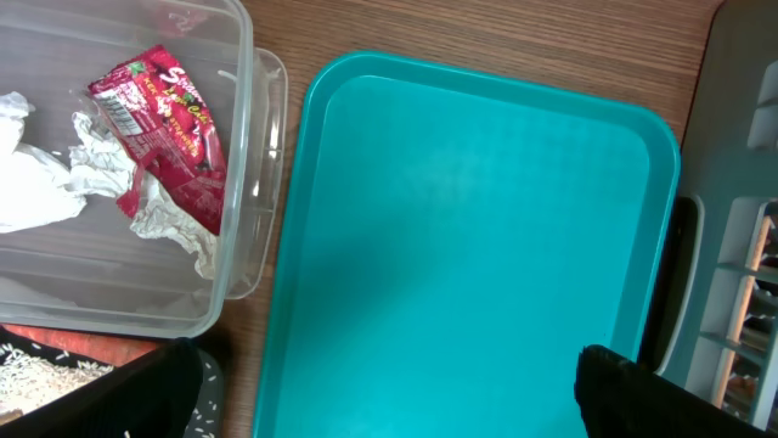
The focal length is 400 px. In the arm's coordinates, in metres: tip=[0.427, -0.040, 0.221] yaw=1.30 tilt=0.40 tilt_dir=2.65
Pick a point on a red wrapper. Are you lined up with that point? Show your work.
Red wrapper: at (147, 97)
Going straight down, the gripper lands at: (362, 243)
Offset right in the picture: about -0.149 m
Offset up in the picture: about 0.105 m
Picture right, in the arm's axes = (cos(yaw), sin(yaw)) = (cos(1.30), sin(1.30)) = (0.267, 0.964)
Picture up, in the arm's axes = (-sin(yaw), cos(yaw)) = (-0.964, 0.267)
Move = offset right * picture right + offset up * picture up = -0.149 * (0.267, 0.964) + 0.105 * (-0.964, 0.267) = (-0.141, -0.116) m
Target = tip + move = (0.427, -0.040) + (-0.141, -0.116) = (0.286, -0.156) m
Distance to move = sqrt((-0.141)^2 + (-0.116)^2) = 0.183 m
Lined up (within 0.02 m)? 0.183 >= 0.02, so no
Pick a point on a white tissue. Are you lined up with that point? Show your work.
White tissue: at (39, 201)
Going straight down, the gripper lands at: (362, 243)
Offset right in the picture: about -0.230 m
Offset up in the picture: about 0.033 m
Picture right, in the arm's axes = (cos(yaw), sin(yaw)) = (cos(1.30), sin(1.30)) = (0.267, 0.964)
Picture up, in the arm's axes = (-sin(yaw), cos(yaw)) = (-0.964, 0.267)
Move = offset right * picture right + offset up * picture up = -0.230 * (0.267, 0.964) + 0.033 * (-0.964, 0.267) = (-0.093, -0.213) m
Target = tip + move = (0.427, -0.040) + (-0.093, -0.213) = (0.334, -0.253) m
Distance to move = sqrt((-0.093)^2 + (-0.213)^2) = 0.232 m
Lined up (within 0.02 m)? 0.232 >= 0.02, so no
